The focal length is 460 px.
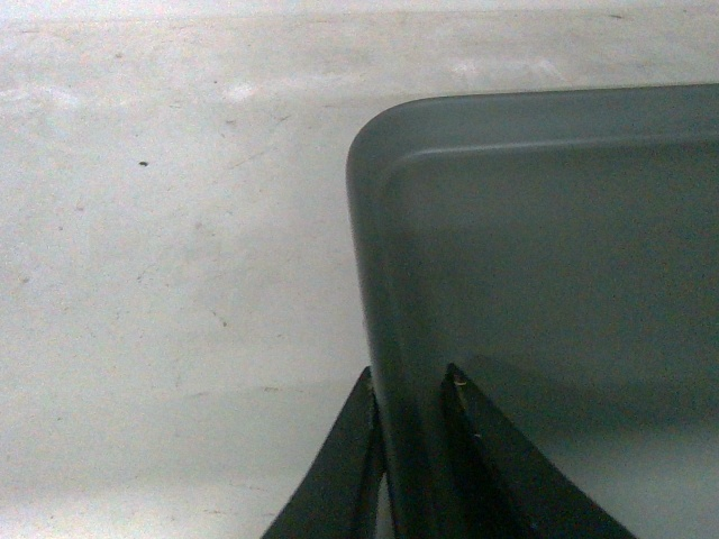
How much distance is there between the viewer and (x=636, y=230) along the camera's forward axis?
0.13m

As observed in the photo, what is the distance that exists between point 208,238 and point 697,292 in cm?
14.1

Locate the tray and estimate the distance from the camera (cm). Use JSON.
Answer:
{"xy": [562, 248], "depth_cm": 12.8}

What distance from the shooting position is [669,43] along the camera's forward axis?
0.22m

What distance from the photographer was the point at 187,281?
133mm

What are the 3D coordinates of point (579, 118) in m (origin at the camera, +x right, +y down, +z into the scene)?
(0.072, -0.053, 0.150)

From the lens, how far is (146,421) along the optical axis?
4.27 inches

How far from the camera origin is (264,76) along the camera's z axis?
196 millimetres

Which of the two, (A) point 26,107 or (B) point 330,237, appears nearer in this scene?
(B) point 330,237

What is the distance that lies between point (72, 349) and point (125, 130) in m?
0.09

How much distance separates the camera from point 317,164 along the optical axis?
16.5cm

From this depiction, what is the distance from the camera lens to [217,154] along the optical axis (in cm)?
16.7

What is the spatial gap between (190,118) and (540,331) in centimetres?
15.1

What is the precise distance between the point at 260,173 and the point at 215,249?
0.04 meters

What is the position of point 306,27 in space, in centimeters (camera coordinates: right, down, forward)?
(-2.8, -12.1, 21.9)

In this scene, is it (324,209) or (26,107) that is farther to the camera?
(26,107)

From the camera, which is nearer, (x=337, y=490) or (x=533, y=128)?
(x=337, y=490)

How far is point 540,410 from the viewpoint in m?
0.10
